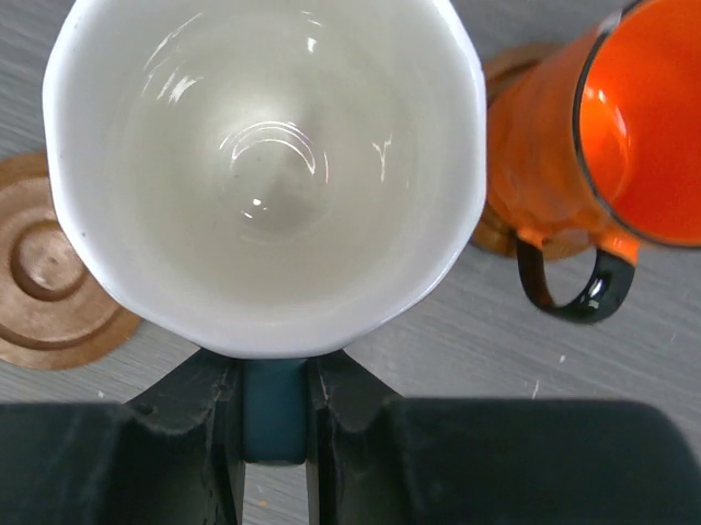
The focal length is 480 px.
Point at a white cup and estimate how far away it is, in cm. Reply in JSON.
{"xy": [266, 123], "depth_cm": 11.7}
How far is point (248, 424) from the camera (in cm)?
9.9
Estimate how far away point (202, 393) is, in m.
0.085
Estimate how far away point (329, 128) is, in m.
0.113
